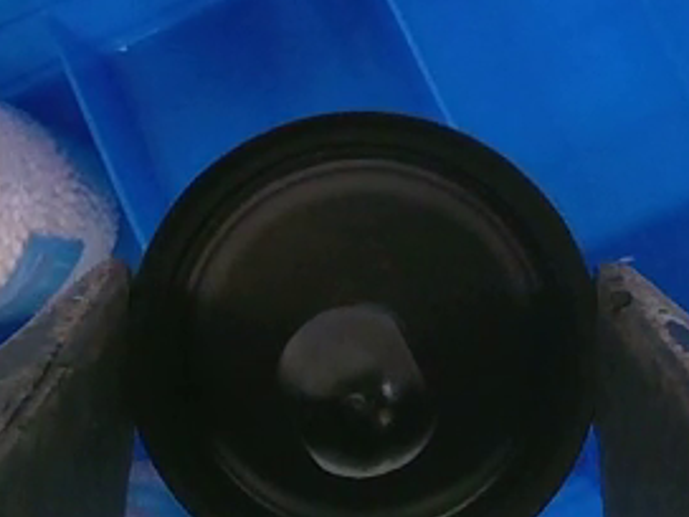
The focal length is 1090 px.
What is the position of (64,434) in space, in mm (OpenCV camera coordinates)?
(-26, 16, 104)

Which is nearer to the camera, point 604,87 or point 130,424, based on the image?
point 130,424

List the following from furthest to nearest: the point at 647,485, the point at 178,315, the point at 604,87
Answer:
the point at 604,87 → the point at 178,315 → the point at 647,485

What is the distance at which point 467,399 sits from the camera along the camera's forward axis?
0.139 m

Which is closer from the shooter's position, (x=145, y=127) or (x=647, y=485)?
(x=647, y=485)

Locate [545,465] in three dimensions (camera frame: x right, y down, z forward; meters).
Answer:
(0.026, 0.026, 0.141)

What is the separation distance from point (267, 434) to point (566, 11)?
231 mm

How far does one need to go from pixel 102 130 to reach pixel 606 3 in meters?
0.160

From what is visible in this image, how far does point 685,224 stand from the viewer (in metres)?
0.332

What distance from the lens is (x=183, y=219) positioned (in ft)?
0.460

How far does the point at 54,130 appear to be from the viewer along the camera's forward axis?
0.999ft

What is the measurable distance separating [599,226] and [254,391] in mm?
215

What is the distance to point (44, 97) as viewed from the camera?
0.328 m

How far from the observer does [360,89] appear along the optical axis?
33.3cm

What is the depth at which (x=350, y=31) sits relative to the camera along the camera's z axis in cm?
33.2

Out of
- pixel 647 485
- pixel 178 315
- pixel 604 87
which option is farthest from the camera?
pixel 604 87

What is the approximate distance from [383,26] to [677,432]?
22.4 centimetres

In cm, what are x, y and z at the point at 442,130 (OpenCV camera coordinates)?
(1.3, -1.7, 14.1)

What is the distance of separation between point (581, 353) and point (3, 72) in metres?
0.213

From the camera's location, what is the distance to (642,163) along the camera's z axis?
0.332 m

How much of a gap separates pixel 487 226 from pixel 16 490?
0.069 meters

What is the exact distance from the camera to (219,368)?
0.458 ft

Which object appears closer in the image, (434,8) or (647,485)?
(647,485)
